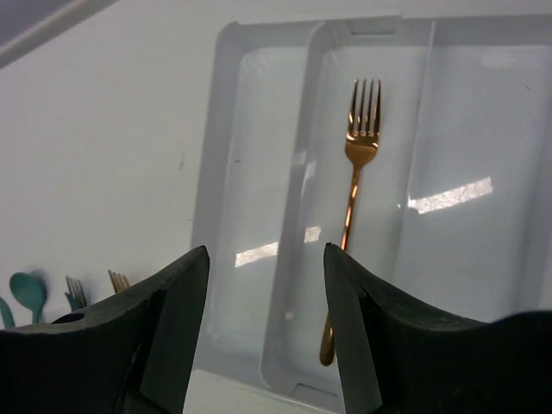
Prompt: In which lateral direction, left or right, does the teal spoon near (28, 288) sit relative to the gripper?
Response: Left.

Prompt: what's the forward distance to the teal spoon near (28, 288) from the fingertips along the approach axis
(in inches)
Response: 3.7 inches from the fingertips.

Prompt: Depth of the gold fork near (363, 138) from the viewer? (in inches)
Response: About 9.9 inches from the camera.

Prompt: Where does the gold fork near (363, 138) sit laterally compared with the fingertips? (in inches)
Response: That's 2.7 inches to the right.

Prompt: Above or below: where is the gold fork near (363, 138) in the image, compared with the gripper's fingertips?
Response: The gold fork near (363, 138) appears above the gripper's fingertips in the image.

